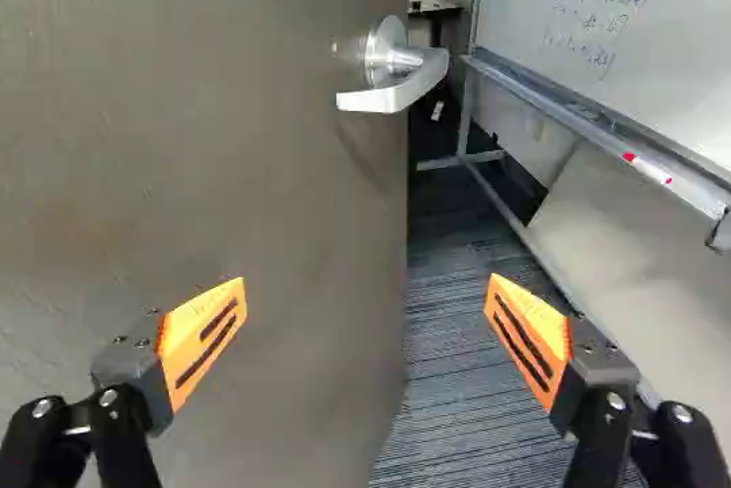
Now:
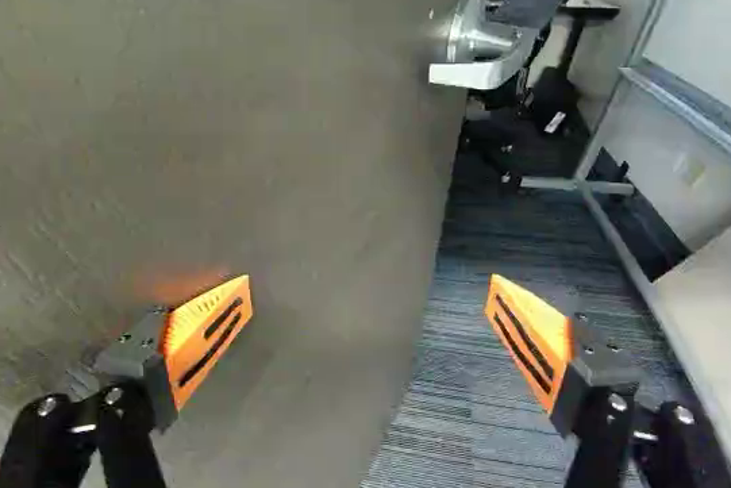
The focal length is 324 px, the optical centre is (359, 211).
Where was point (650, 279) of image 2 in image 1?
[524, 224]
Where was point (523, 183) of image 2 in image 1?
[419, 167]
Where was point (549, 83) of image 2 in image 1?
hidden
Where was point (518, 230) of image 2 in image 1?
[419, 209]
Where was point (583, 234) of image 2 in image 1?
[472, 200]
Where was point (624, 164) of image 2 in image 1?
[494, 134]
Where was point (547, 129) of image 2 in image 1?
[433, 117]
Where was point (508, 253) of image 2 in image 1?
[414, 230]
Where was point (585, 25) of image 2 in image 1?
[442, 25]
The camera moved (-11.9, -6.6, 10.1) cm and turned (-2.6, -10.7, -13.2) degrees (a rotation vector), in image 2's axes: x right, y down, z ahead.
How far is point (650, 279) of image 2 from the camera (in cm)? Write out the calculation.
Match in image 1: (524, 224)
Lens distortion: small
Without the rotation = (524, 224) rotated by (2.6, 10.7, 13.2) degrees = (601, 259)
Disparity in x = 601 − 650 = -49 px
Pixels from centre = 601 − 359 = 242 px
Depth = (focal length × move right − pixels from centre × move ahead) ÷ disparity = (324 × (-11.9) − 242 × 10.1) ÷ (-49) = (-3855.6 − 2444.2) ÷ (-49) = -6299.8 ÷ (-49) = 128.6 cm
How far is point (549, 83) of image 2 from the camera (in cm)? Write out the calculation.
Match in image 1: hidden, so can't triangulate
Estimated depth ≈ 236.6 cm
